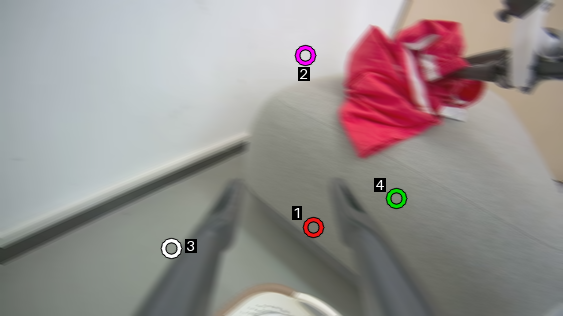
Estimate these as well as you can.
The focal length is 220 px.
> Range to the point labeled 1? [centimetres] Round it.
41 centimeters
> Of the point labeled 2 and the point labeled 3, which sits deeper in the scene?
The point labeled 2
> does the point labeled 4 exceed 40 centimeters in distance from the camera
No
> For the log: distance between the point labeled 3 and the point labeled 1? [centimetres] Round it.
32 centimeters
